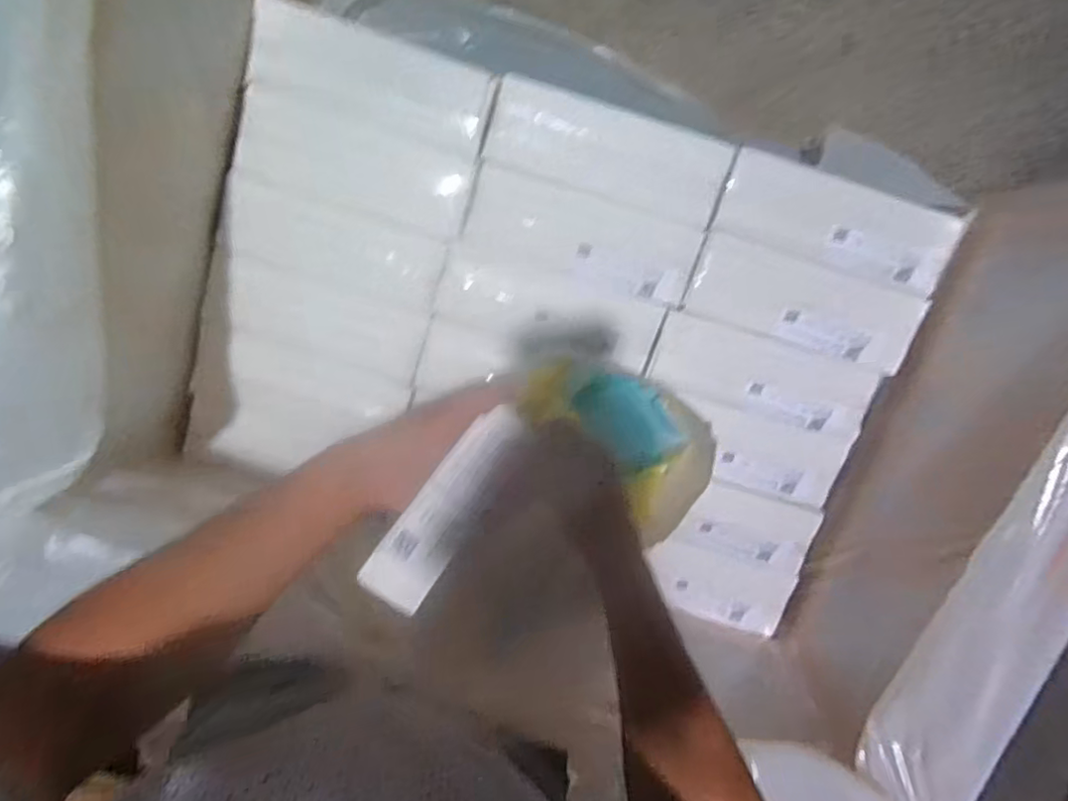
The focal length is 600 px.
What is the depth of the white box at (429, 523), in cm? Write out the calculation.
Endpoints: (511, 408), (379, 601)
Physical size ≈ 18.2 cm
Size in the image = √((511 − 379)² + (601 − 408)²) = 234 px
Depth = focal length × physical size ÷ size in the image = 600 × 18.2 ÷ 234 = 46.7 cm
